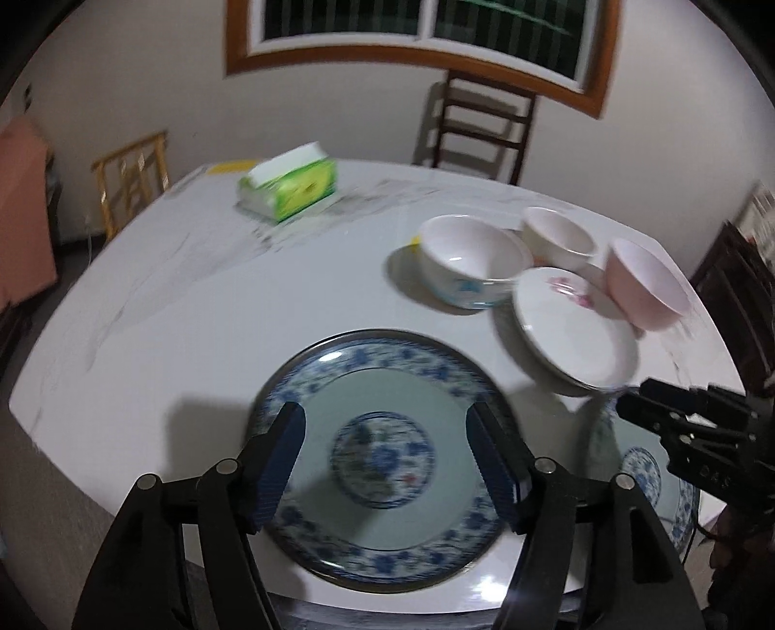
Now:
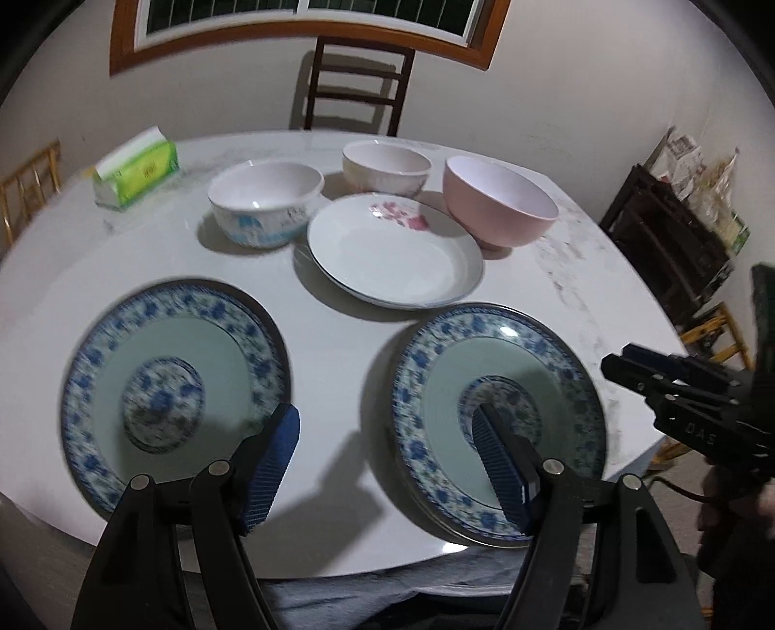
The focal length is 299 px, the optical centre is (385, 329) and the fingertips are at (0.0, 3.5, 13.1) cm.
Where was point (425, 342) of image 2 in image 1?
[603, 419]
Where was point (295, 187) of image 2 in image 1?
[493, 253]
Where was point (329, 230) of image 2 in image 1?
[527, 303]
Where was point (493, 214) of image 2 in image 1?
[646, 304]
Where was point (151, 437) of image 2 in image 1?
[373, 492]
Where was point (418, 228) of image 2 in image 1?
[585, 305]
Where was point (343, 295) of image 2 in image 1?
[540, 368]
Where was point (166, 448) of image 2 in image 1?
[391, 503]
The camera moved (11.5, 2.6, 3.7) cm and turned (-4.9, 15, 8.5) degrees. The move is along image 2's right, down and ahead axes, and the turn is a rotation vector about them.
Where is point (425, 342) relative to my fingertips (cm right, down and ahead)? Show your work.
In image 1: (603, 419)
Lens distortion: too large to triangulate
Estimated depth ≈ 22.1 cm
Right of the camera = (x − centre x) × depth / focal length = (425 − 385) × 22.1 / 299 = 3.0 cm
Down from the camera = (y − centre y) × depth / focal length = (342 − 329) × 22.1 / 299 = 1.0 cm
Offset = (right, down, depth) − fingertips = (3.0, 1.0, 22.1) − (0.0, 3.5, 13.1) = (3.0, -2.5, 9.0) cm
Between the fingers? no
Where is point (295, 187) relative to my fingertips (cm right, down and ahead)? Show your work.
In image 1: (493, 253)
Lens distortion: too large to triangulate
Estimated depth ≈ 29.2 cm
Right of the camera ≈ -10.0 cm
Down from the camera ≈ -15.7 cm
Offset = (right, down, depth) − fingertips = (-10.0, -15.7, 29.2) − (0.0, 3.5, 13.1) = (-10.0, -19.2, 16.1) cm
Between the fingers? no
